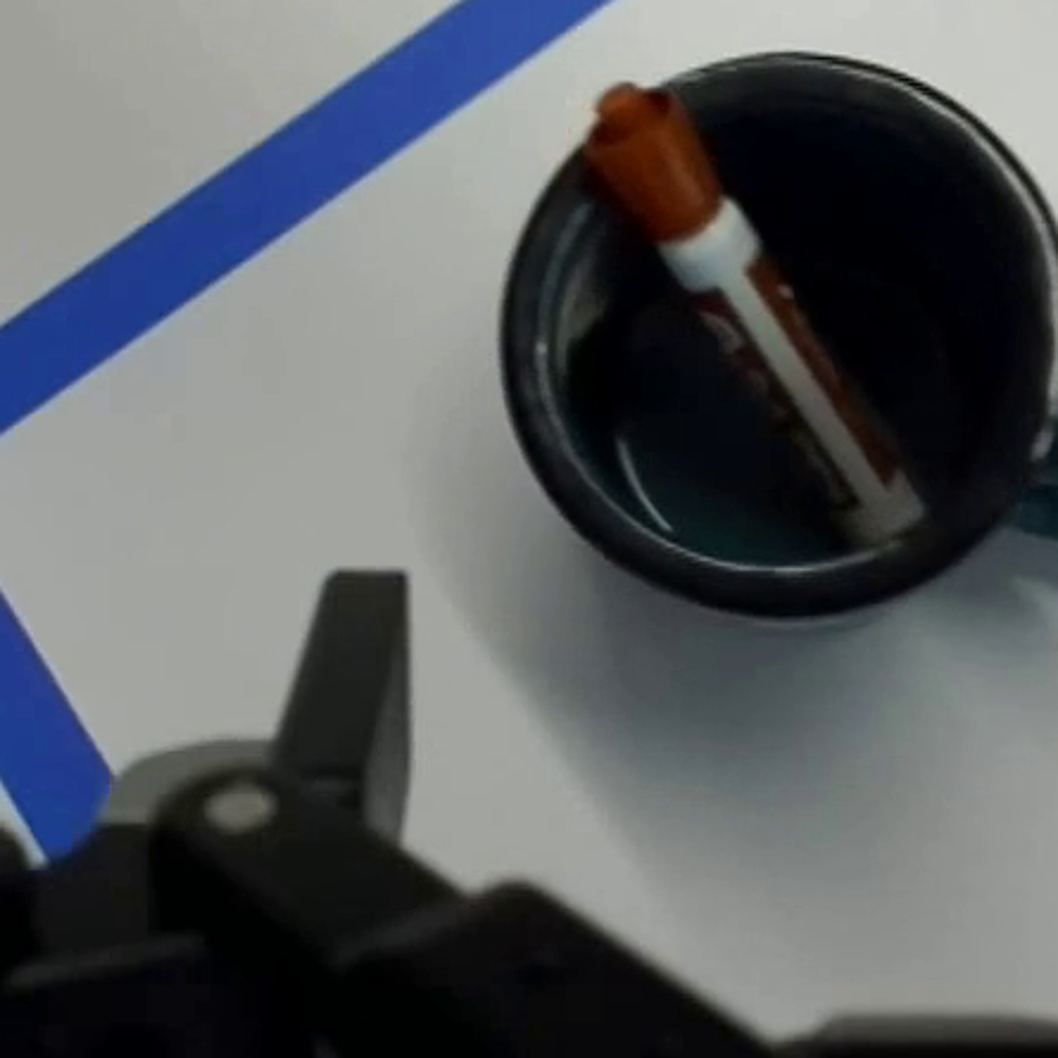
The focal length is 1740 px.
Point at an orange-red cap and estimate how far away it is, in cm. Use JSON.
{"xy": [650, 155], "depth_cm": 30.3}
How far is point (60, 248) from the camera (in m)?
0.433
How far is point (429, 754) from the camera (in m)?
0.394
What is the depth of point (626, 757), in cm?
38.8
